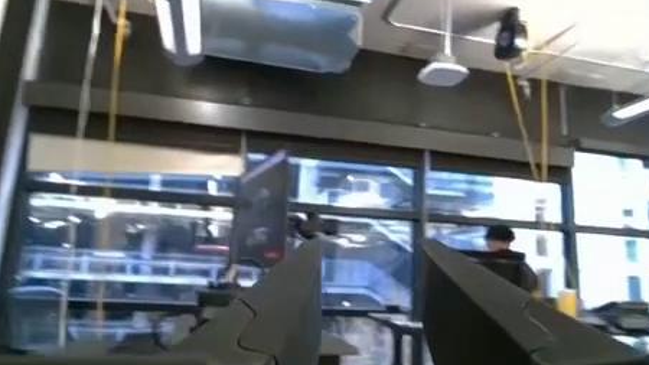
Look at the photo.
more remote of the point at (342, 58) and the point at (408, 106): point at (408, 106)
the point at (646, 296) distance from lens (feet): 14.8
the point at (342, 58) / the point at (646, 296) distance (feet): 12.3
